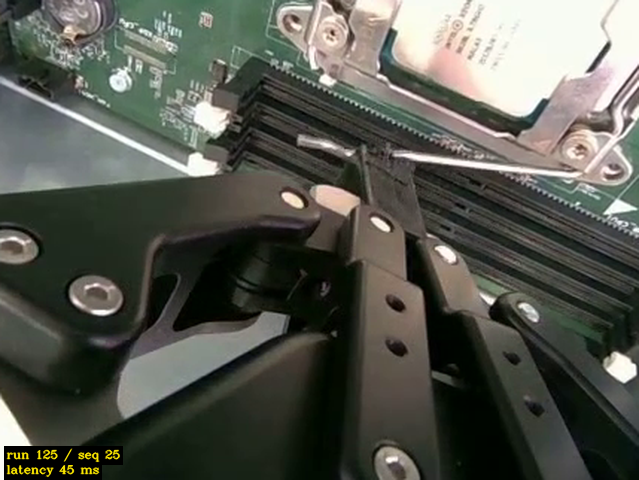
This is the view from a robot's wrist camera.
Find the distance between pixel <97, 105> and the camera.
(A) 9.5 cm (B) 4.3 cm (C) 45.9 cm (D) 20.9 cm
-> D
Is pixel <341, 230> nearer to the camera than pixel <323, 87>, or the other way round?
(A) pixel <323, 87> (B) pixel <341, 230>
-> B
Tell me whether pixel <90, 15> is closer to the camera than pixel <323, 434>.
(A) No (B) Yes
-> A
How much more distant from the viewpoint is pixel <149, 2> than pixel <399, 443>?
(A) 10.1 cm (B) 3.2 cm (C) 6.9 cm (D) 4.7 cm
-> A
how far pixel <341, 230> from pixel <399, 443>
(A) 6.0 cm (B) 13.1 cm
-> A
